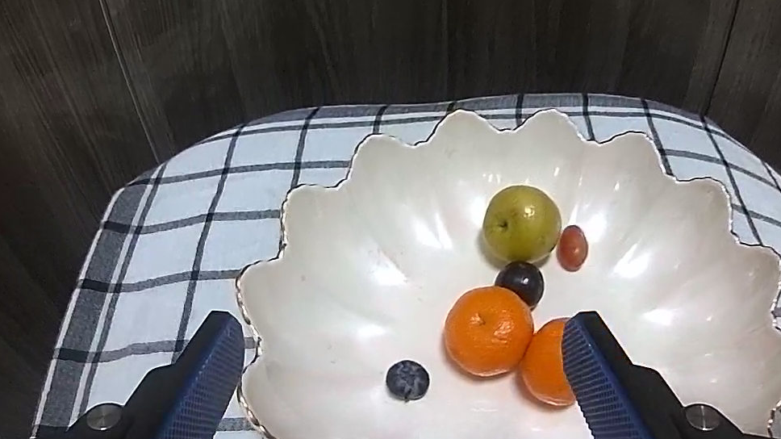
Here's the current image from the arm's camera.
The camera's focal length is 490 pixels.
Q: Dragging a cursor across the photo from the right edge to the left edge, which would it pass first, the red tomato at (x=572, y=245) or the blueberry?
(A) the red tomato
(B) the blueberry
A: (A)
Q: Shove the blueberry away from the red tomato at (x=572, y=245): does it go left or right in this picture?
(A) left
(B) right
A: (A)
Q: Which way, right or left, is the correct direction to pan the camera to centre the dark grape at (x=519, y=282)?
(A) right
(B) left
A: (A)
